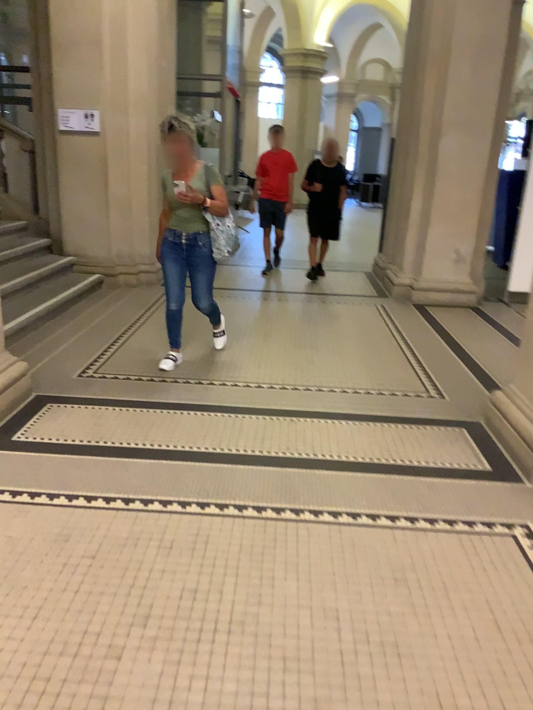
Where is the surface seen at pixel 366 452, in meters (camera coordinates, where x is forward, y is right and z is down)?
(3.06, 0.52, 0.54)

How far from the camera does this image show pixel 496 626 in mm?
1927

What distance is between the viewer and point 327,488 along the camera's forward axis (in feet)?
8.81

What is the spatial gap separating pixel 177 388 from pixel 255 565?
1818mm

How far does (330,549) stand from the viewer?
7.36ft

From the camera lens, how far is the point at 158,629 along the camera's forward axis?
1820 mm

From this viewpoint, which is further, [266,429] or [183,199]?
[183,199]

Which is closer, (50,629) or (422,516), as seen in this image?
(50,629)

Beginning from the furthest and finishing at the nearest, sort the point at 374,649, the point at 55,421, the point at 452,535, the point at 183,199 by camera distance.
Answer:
the point at 183,199
the point at 55,421
the point at 452,535
the point at 374,649

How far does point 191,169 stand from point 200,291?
0.83 m

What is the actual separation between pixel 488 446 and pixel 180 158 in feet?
8.78

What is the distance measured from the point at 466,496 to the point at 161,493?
137 centimetres

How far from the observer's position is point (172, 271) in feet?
13.8

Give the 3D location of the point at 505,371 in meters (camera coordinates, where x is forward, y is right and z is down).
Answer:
(4.42, 1.80, 0.18)

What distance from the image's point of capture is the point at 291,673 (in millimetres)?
1675

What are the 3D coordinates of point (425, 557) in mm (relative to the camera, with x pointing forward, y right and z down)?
(2238, 605, 799)

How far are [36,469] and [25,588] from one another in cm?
86

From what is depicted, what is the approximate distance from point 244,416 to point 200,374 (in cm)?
72

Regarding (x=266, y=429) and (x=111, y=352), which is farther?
(x=111, y=352)

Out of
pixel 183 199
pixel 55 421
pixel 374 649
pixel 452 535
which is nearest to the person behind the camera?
pixel 374 649

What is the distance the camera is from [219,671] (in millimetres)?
1678

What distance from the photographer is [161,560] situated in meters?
2.13

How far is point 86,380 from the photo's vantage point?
3.83 meters
